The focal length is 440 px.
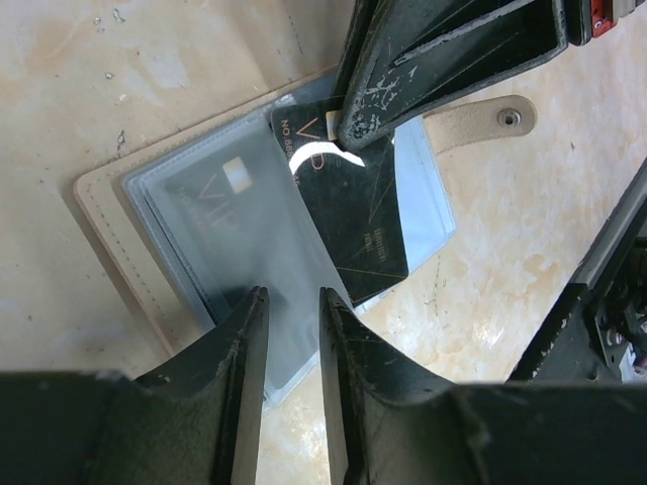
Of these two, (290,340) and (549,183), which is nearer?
(290,340)

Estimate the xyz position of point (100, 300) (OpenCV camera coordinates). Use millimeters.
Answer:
(-68, 18, 128)

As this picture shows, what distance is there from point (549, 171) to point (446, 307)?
15.0cm

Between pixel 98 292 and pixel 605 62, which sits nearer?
pixel 98 292

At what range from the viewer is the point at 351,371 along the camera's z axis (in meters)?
0.082

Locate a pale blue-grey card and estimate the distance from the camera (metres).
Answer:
(235, 207), 0.147 metres

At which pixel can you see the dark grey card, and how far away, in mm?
(355,207), 181 mm

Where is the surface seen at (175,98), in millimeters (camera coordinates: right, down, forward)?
(-50, -48, 143)

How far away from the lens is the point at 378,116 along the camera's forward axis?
0.539 feet

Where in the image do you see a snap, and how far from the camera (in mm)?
(506, 118), 219 mm

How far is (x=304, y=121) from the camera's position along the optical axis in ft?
0.538

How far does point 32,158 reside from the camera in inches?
4.57

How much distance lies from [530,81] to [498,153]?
67 millimetres

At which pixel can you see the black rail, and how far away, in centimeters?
(625, 254), 39.4 centimeters

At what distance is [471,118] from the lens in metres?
0.224

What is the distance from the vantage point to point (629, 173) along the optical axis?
430mm

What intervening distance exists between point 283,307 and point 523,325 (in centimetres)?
20.5

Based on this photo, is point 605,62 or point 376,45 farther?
point 605,62

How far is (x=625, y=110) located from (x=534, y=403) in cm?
49.0

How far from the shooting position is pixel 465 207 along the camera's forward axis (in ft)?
0.836

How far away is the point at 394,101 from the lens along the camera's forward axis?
161 millimetres
